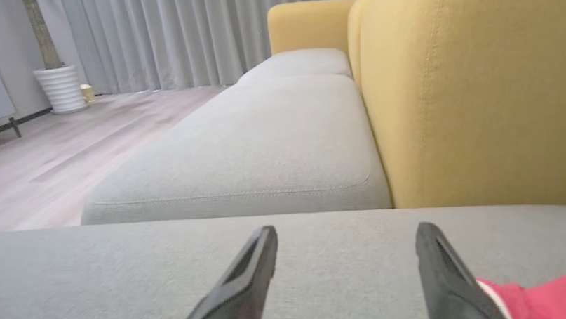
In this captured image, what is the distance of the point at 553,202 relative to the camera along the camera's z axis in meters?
0.47

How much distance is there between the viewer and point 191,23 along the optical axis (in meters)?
3.83

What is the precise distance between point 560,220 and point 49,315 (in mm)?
533

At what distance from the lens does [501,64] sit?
16.59 inches

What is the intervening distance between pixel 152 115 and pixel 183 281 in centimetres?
277.4

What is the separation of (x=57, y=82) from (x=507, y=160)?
12.167 feet

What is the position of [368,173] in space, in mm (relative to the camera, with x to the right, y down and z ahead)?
(157, 25, 624)

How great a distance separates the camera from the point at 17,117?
3.21m

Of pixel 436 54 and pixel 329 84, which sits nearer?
pixel 436 54

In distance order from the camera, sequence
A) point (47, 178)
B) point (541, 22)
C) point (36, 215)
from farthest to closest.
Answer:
1. point (47, 178)
2. point (36, 215)
3. point (541, 22)

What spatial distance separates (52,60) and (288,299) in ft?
12.55

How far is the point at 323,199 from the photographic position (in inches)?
23.01

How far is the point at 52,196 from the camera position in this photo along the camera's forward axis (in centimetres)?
164.1

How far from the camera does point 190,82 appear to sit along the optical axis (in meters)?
4.04

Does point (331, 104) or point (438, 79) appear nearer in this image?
point (438, 79)

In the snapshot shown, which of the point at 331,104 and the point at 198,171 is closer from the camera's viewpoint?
the point at 198,171

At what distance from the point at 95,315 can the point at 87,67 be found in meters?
4.39

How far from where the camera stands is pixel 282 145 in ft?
2.36

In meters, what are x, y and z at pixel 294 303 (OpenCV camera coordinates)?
(0.008, 0.119, 0.275)

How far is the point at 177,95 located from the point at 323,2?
168.3 centimetres

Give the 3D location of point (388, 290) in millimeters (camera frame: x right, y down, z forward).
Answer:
(88, 110, 272)

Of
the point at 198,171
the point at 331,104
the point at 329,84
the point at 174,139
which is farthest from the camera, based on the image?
the point at 329,84

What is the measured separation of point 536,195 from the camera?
47.2cm
